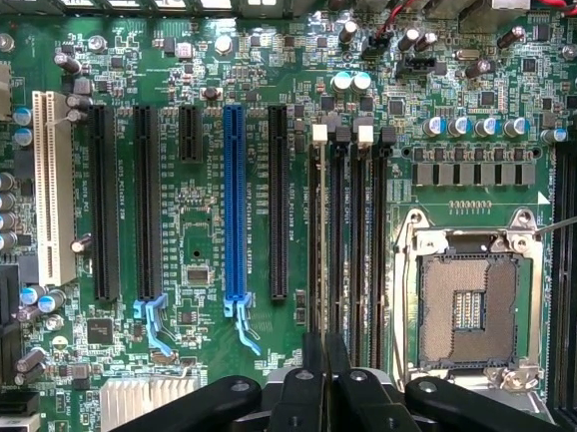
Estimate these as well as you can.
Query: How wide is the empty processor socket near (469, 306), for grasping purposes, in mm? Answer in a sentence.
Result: The breadth of the empty processor socket near (469, 306) is about 49 millimeters.
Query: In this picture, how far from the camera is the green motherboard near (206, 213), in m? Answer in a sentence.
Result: The distance from the camera to the green motherboard near (206, 213) is 0.192 meters.
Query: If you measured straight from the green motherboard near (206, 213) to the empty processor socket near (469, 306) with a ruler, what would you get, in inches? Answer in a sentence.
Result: The segment joining the green motherboard near (206, 213) and the empty processor socket near (469, 306) has a length of 5.6 inches.
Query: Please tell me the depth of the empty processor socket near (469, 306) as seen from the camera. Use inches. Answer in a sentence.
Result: From the viewpoint of this photo, the empty processor socket near (469, 306) is 7.8 inches away.
